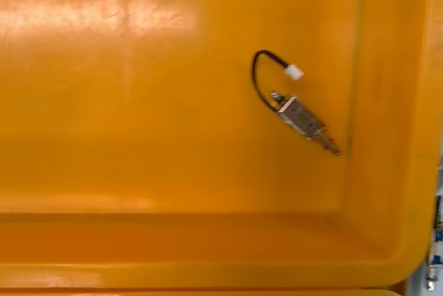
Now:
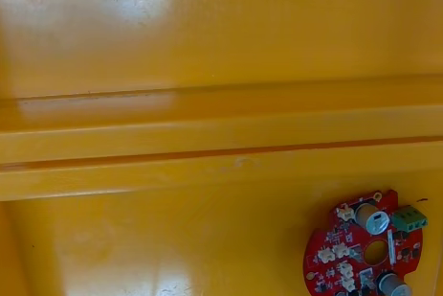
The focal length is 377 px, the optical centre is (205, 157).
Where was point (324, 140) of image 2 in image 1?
[187, 285]
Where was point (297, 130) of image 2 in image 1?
[163, 276]
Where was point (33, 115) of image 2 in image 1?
out of view
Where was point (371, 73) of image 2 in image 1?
[258, 211]
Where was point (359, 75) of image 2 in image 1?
[248, 212]
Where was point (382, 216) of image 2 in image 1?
out of view
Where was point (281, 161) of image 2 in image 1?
out of view
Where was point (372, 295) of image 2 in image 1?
out of view
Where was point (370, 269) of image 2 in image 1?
out of view
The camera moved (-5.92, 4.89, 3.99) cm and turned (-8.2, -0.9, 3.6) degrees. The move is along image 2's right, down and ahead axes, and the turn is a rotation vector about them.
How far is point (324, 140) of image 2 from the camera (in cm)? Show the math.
In image 1: (187, 285)
Lens distortion: small
Without the rotation = (187, 285) rotated by (8.2, 0.9, -3.6) degrees = (200, 228)
Parallax in x = 200 - 324 = -124 px
Pixels from centre = 200 - 205 = -5 px
Depth = (focal length * move right - pixels from centre * move ahead) / parallax = (377 * (-5.92) - (-5) * 3.99) / (-124) = (-2231.84 - (-19.95)) / (-124) = -2211.89 / (-124) = 17.8 cm
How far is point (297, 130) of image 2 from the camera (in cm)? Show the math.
In image 1: (163, 276)
Lens distortion: small
Without the rotation = (163, 276) rotated by (8.2, 0.9, -3.6) degrees = (176, 221)
Parallax in x = 176 - 297 = -121 px
Pixels from centre = 176 - 205 = -29 px
Depth = (focal length * move right - pixels from centre * move ahead) / parallax = (377 * (-5.92) - (-29) * 3.99) / (-121) = (-2231.84 - (-115.71)) / (-121) = -2116.13 / (-121) = 17.5 cm
